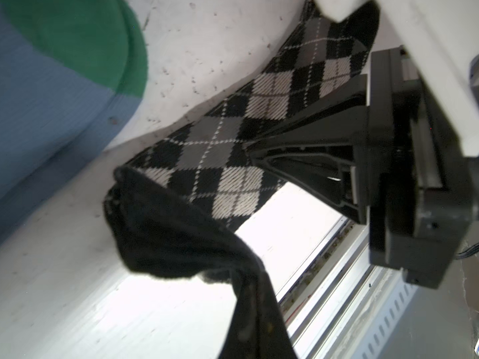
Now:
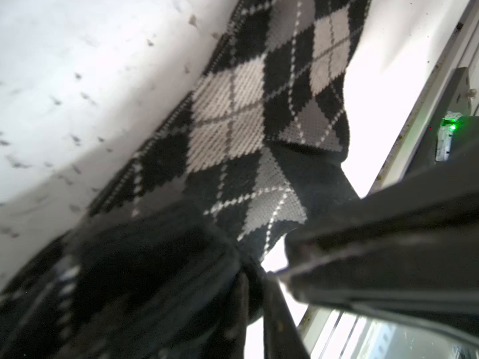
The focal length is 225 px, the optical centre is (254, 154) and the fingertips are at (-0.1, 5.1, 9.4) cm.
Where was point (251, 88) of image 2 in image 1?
[284, 85]
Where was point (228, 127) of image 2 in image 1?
[268, 101]
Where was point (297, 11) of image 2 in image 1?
[314, 52]
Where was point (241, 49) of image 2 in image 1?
[282, 64]
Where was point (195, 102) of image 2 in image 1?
[255, 84]
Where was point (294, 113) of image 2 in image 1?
[306, 105]
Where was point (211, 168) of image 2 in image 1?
[256, 119]
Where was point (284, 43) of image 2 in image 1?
[304, 66]
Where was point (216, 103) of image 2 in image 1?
[264, 87]
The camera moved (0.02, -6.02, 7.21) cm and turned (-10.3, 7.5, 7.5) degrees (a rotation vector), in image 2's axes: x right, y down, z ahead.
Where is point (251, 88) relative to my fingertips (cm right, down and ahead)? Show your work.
In image 1: (284, 85)
Lens distortion: small, but non-square pixels can throw off triangulation
Depth ≈ 9.1 cm
Right of the camera ≈ -0.1 cm
Down from the camera ≈ -2.5 cm
From the fingertips = (right, down, depth) - fingertips = (-0.1, -2.5, 9.1) - (-0.1, 5.1, 9.4) = (0.0, -7.6, -0.3) cm
Between the fingers? no
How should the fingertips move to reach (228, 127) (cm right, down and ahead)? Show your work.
In image 1: (268, 101)
Lens distortion: small, but non-square pixels can throw off triangulation
Depth ≈ 8.8 cm
Right of the camera = (x - centre x) * depth / focal length = (228 - 254) * 8.8 / 225 = -1.0 cm
Down from the camera = (y - centre y) * depth / focal length = (127 - 154) * 8.8 / 225 = -1.1 cm
From the fingertips = (right, down, depth) - fingertips = (-1.0, -1.1, 8.8) - (-0.1, 5.1, 9.4) = (-0.9, -6.2, -0.6) cm
Between the fingers? no
